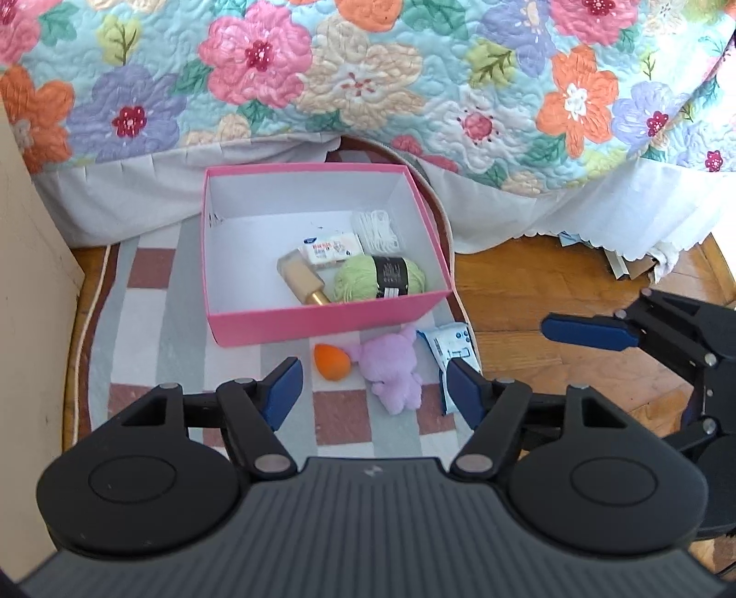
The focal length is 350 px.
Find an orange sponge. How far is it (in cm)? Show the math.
Pixel: (329, 361)
Endpoints: (314, 362), (351, 362)
Size in pixels = 351 - 314 = 37 px
True size ≈ 4.5 cm
Distance = focal length × true size / size in pixels = 350 × 4.5 / 37 = 42.6 cm
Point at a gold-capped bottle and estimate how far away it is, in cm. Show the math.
Pixel: (301, 278)
Endpoints: (291, 291), (314, 272)
Size in pixels = √((314 - 291)² + (291 - 272)²) = 30 px
True size ≈ 4.0 cm
Distance = focal length × true size / size in pixels = 350 × 4.0 / 30 = 46.7 cm
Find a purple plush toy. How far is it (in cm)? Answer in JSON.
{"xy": [393, 370], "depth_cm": 41.8}
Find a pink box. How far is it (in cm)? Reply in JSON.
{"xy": [322, 319], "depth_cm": 39.1}
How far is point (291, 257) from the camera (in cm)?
45.4
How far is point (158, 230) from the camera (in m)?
0.456
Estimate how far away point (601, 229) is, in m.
0.605
